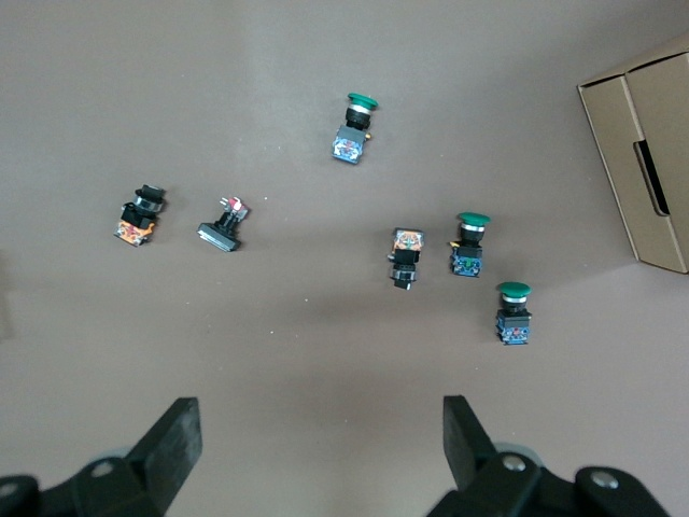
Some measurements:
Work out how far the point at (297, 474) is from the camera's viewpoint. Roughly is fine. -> 25 inches
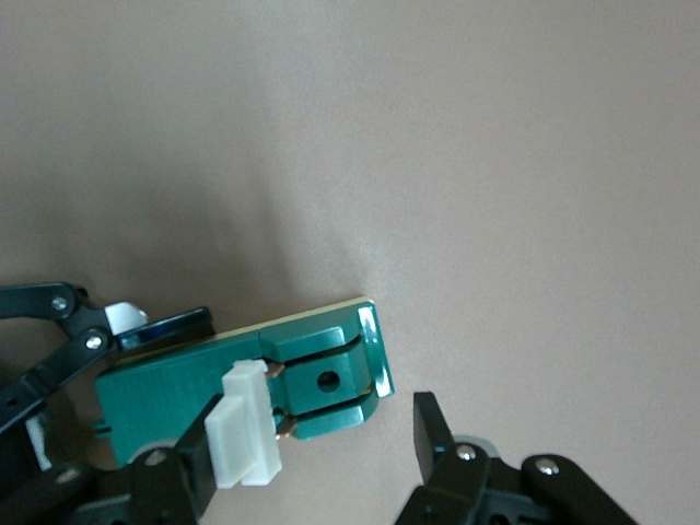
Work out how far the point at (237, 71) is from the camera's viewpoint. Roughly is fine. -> 8 inches
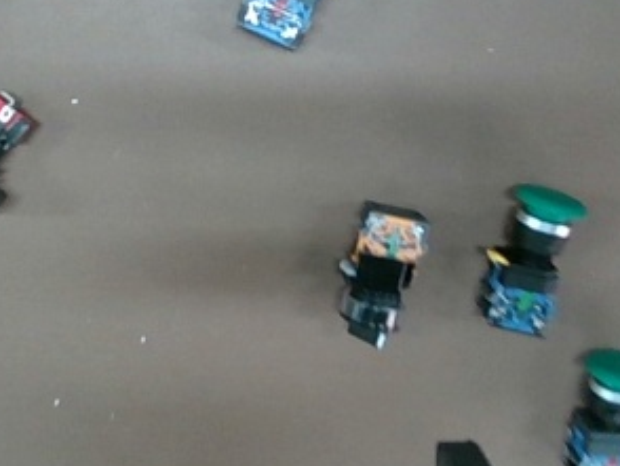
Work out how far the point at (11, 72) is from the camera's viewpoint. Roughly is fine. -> 17 inches
